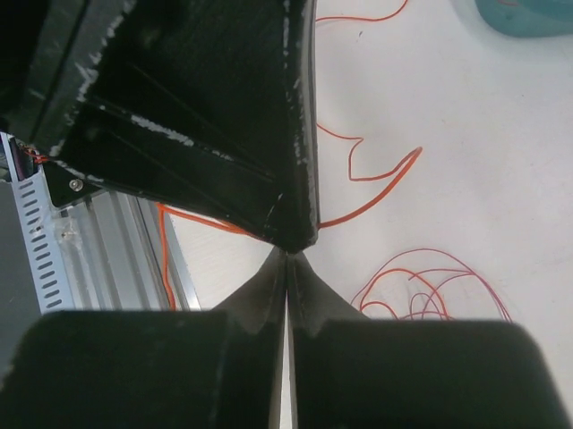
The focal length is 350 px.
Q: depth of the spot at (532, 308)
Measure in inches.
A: About 12.5 inches.
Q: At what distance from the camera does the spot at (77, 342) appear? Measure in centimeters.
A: It's 3.3 centimeters away.
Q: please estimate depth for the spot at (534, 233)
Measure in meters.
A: Estimated at 0.328 meters.
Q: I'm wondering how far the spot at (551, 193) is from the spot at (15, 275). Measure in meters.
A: Roughly 0.567 meters in a straight line.
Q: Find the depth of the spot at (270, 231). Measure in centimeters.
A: Maybe 11.1 centimeters.
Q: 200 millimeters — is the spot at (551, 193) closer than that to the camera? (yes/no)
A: no
